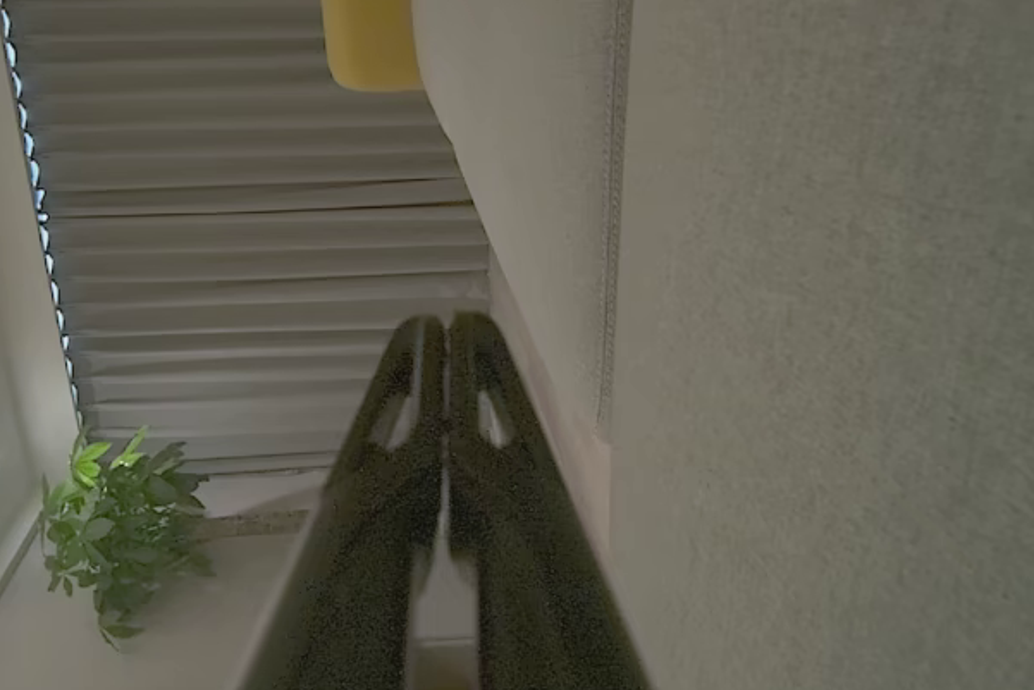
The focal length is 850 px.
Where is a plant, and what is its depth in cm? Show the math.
Position in the image: (119, 517)
Edges: (49, 544), (193, 532)
Size in pixels = sqrt((193 - 49)^2 + (544 - 532)^2) = 144 px
Real size ≈ 55.3 cm
Distance = focal length * real size / size in pixels = 850 * 55.3 / 144 = 326.4 cm
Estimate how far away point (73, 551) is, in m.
3.350
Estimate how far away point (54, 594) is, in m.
3.542
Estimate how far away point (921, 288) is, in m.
0.173
